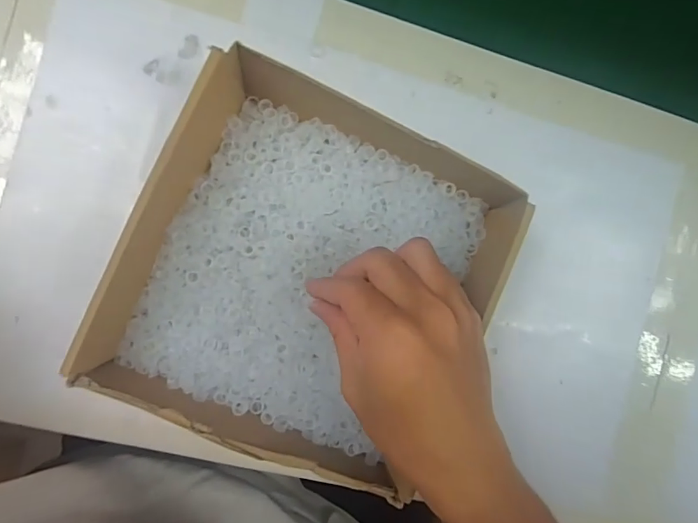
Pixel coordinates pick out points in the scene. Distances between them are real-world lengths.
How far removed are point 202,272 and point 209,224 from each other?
0.104ft

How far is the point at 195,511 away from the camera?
1.128 ft

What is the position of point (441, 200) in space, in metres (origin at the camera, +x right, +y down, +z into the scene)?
(0.064, -0.042, 0.313)

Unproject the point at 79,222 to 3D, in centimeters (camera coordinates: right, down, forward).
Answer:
(-18.5, -2.7, 32.4)

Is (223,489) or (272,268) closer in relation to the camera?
(272,268)

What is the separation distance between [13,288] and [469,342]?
0.29 m

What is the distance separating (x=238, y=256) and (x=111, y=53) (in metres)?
0.16

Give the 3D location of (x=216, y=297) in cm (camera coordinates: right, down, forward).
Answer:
(-8.6, 2.4, 30.4)

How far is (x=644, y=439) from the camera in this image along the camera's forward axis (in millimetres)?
354

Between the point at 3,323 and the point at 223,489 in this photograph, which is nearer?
the point at 3,323

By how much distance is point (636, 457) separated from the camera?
1.165ft

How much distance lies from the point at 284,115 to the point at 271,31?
63 mm

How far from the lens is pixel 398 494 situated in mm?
273

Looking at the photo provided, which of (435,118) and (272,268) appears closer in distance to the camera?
(272,268)

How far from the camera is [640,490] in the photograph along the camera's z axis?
352mm

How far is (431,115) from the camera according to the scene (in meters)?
0.34

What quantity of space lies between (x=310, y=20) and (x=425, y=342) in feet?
0.80

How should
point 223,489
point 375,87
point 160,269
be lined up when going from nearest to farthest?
point 160,269
point 375,87
point 223,489

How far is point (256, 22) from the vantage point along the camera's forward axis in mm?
320

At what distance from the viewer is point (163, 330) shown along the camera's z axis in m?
0.29

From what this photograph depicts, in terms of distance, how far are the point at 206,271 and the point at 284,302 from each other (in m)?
0.05

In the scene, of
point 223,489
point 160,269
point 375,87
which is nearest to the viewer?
point 160,269

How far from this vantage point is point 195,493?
35.8 cm
